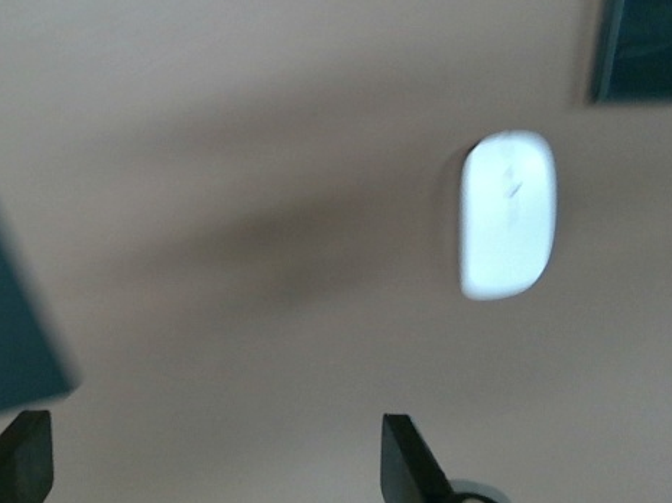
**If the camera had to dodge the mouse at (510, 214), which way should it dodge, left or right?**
left

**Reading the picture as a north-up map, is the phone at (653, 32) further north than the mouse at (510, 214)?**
yes

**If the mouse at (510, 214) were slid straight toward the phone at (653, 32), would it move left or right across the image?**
right

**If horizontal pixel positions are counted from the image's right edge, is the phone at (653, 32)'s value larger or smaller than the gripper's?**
smaller

